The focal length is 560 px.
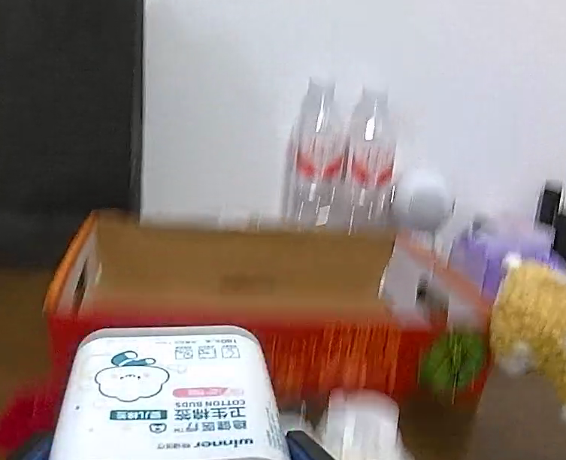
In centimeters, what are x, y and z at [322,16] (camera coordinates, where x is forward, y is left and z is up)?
(65.4, -5.6, 26.0)

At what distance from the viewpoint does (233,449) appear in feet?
0.378

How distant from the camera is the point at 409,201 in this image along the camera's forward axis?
0.665 metres

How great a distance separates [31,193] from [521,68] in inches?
25.36

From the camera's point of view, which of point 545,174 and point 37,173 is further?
point 545,174

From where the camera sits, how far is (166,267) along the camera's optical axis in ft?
1.798

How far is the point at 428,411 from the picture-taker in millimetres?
386

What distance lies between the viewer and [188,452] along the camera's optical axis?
113 mm

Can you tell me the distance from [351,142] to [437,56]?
17.7 centimetres

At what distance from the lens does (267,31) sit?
2.131 ft

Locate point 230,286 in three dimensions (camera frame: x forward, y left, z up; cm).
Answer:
(56.5, 5.3, -5.7)

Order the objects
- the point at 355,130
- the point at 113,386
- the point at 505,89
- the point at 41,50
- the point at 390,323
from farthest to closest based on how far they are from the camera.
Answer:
the point at 505,89 → the point at 355,130 → the point at 41,50 → the point at 390,323 → the point at 113,386

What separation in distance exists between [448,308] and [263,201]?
0.306m

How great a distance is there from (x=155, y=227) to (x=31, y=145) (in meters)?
0.157

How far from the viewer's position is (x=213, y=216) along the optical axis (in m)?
0.699

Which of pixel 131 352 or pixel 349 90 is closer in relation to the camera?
pixel 131 352

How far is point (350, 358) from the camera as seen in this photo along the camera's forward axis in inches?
14.47

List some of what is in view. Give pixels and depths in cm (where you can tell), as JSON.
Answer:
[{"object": "white cotton bud box", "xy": [164, 425], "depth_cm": 12.0}, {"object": "red cardboard box", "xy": [250, 319]}, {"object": "black paper bag", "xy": [28, 116], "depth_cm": 52.3}]
